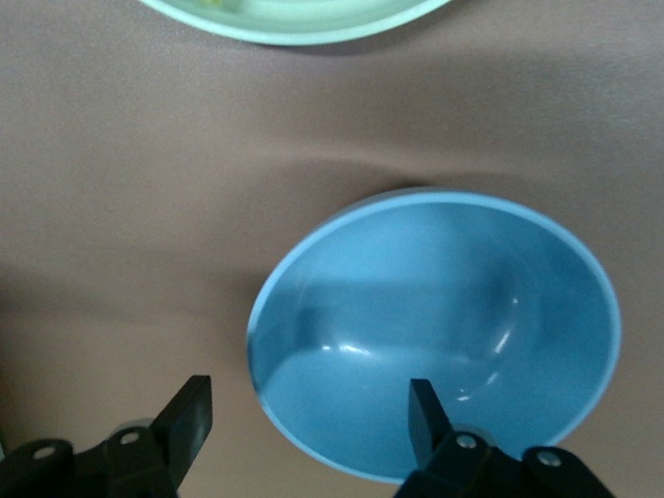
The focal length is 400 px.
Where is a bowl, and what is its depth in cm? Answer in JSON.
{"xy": [436, 322], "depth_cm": 19.5}
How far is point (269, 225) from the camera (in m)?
0.19
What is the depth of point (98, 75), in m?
0.16
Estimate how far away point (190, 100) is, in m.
0.16
